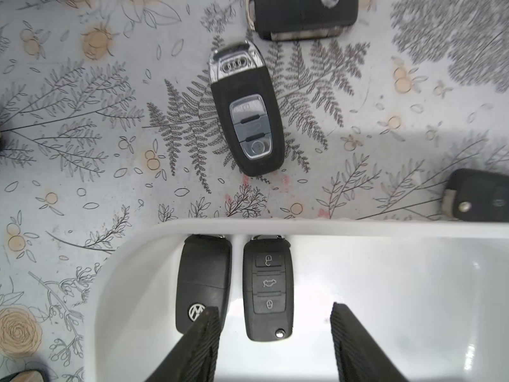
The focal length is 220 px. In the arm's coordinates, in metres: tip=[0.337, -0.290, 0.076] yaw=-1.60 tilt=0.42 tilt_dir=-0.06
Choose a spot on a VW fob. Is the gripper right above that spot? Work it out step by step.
VW fob: pixel (202, 281)
Spot straight below the gripper: (271, 272)
Error right in the image ≈ -0.046 m
Error up in the image ≈ -0.005 m
Image right, in the arm's axes = (cos(yaw), sin(yaw)) = (cos(-1.60), sin(-1.60)) = (-0.029, -1.000)
Image up, in the arm's axes = (-sin(yaw), cos(yaw)) = (1.000, -0.029)
Move = error right × image right + error up × image up = -0.046 × (-0.029, -1.000) + (-0.005) × (1.000, -0.029) = (-0.004, 0.046) m
New position = tip + move = (0.337, -0.290) + (-0.004, 0.046) = (0.333, -0.244) m
Distance to move = √((-0.004)² + 0.046²) = 0.046 m
Lined up (within 0.02 m)? 0.046 ≥ 0.02, so no
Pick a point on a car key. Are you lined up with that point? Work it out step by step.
Car key: pixel (268, 284)
Spot straight below the gripper: (271, 272)
Error right in the image ≈ -0.003 m
Error up in the image ≈ -0.007 m
Image right, in the arm's axes = (cos(yaw), sin(yaw)) = (cos(-1.60), sin(-1.60)) = (-0.029, -1.000)
Image up, in the arm's axes = (-sin(yaw), cos(yaw)) = (1.000, -0.029)
Move = error right × image right + error up × image up = -0.003 × (-0.029, -1.000) + (-0.007) × (1.000, -0.029) = (-0.007, 0.003) m
New position = tip + move = (0.337, -0.290) + (-0.007, 0.003) = (0.330, -0.287) m
Distance to move = √((-0.007)² + 0.003²) = 0.008 m
Lined up (within 0.02 m)? 0.008 < 0.02, so yes
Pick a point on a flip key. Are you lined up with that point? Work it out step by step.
Flip key: pixel (303, 16)
Spot straight below the gripper: (271, 272)
Error right in the image ≈ 0.020 m
Error up in the image ≈ 0.149 m
Image right, in the arm's axes = (cos(yaw), sin(yaw)) = (cos(-1.60), sin(-1.60)) = (-0.029, -1.000)
Image up, in the arm's axes = (-sin(yaw), cos(yaw)) = (1.000, -0.029)
Move = error right × image right + error up × image up = 0.020 × (-0.029, -1.000) + 0.149 × (1.000, -0.029) = (0.148, -0.024) m
New position = tip + move = (0.337, -0.290) + (0.148, -0.024) = (0.485, -0.314) m
Distance to move = √(0.148² + (-0.024)²) = 0.150 m
Lined up (within 0.02 m)? 0.150 ≥ 0.02, so no
